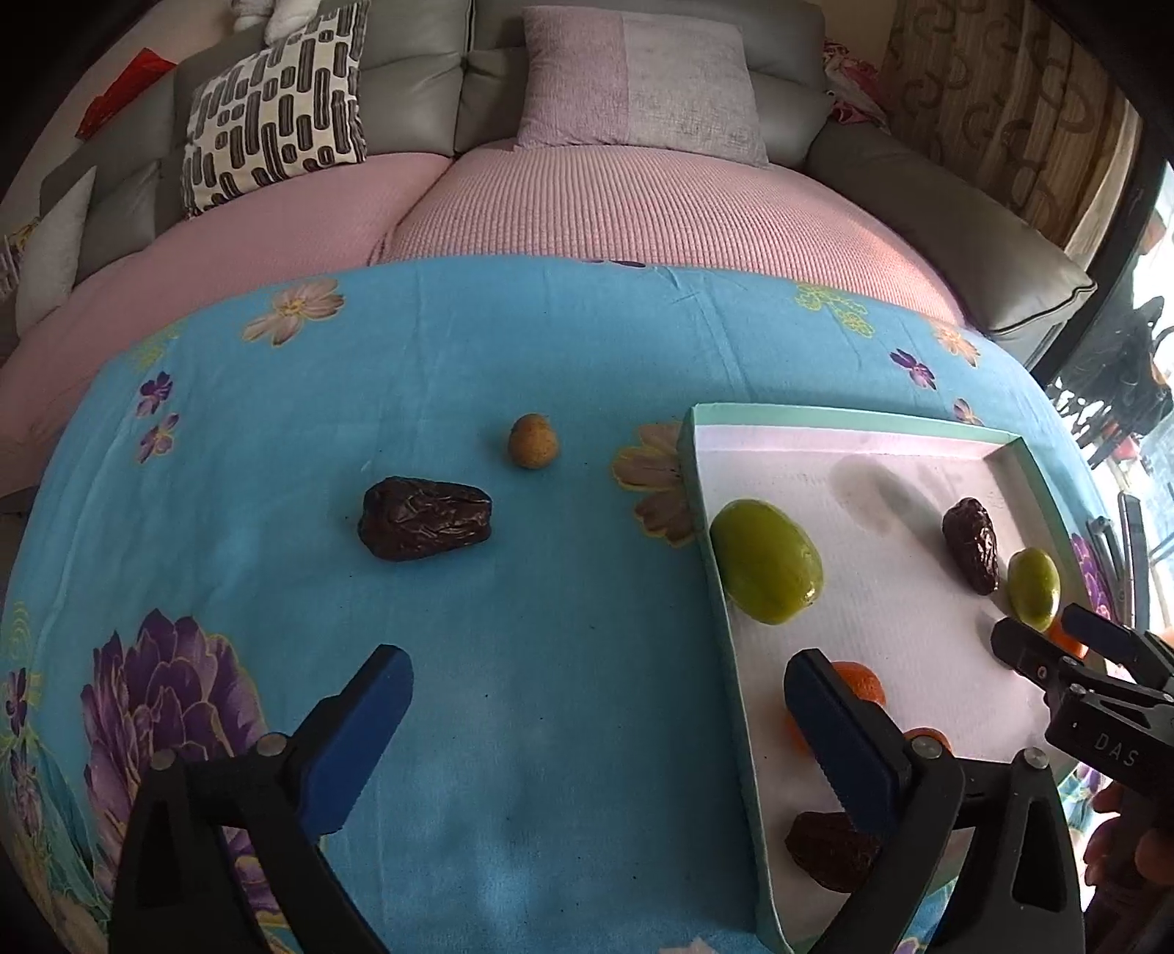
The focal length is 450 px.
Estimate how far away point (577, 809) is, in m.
0.133
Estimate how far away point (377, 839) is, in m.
0.117
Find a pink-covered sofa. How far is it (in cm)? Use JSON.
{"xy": [587, 199], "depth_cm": 37.3}
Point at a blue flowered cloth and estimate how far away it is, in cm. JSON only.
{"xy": [513, 353], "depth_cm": 24.1}
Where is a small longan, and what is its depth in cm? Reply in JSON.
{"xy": [532, 439], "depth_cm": 19.2}
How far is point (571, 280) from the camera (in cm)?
28.3
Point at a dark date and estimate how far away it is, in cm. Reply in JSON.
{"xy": [423, 516], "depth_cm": 16.2}
